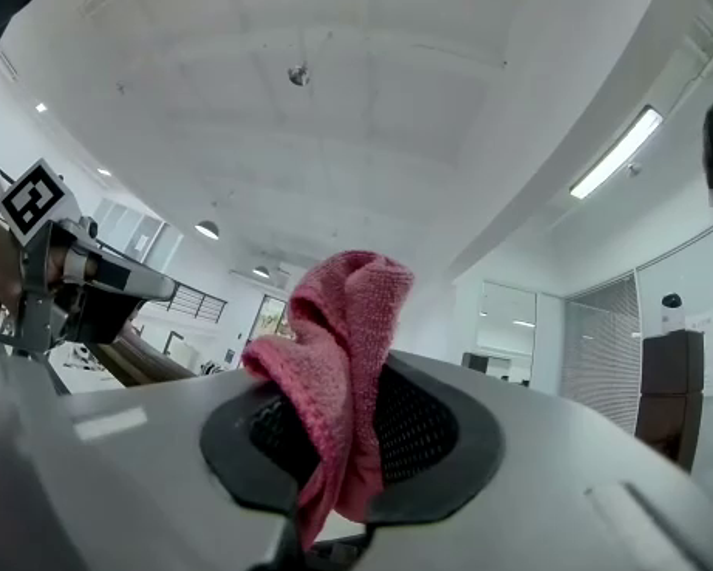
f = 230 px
Tell me the distance from the viewpoint to the spot at pixel x=378, y=229. Reply in plain English.
The spot at pixel x=378, y=229 sits about 14.7 ft away.
Say which is nearer to the lens: the spot at pixel x=339, y=161 or the spot at pixel x=297, y=276. Reply in plain English.
The spot at pixel x=339, y=161.
How far do you reckon the spot at pixel x=249, y=249 is from the spot at pixel x=296, y=229? Reply in plain English.
That's roughly 8.4 ft.
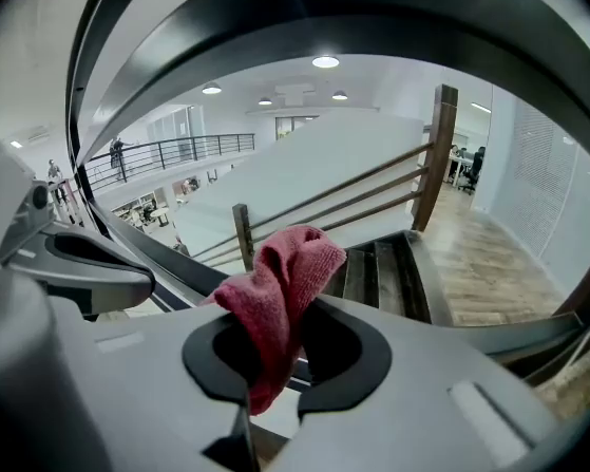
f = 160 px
Tell me the distance from the viewpoint to the spot at pixel x=158, y=214. Reply in plain English.
The spot at pixel x=158, y=214 sits about 18.5 ft away.
Say which is nearer to the lens: the spot at pixel x=342, y=209 or the spot at pixel x=265, y=213. Reply in plain English.
The spot at pixel x=342, y=209.
How far do you reckon the spot at pixel x=153, y=186 is from the spot at pixel x=224, y=132? Reply in plain English.
That's roughly 11.6 ft.
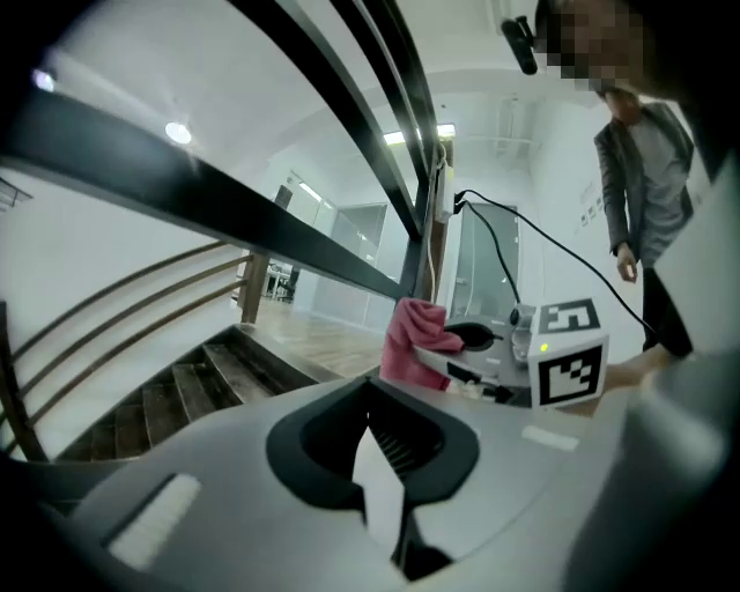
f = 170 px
Tell me the distance from the viewpoint to the spot at pixel x=434, y=346. Reply in plain English.
The spot at pixel x=434, y=346 sits about 0.6 ft away.
Say which is nearer to the lens: the spot at pixel x=346, y=201 or the spot at pixel x=246, y=165. Reply in plain English.
The spot at pixel x=246, y=165.
How far do you reckon the spot at pixel x=246, y=165 is from the spot at pixel x=346, y=201? Reply in plain English.
That's roughly 6.3 ft.
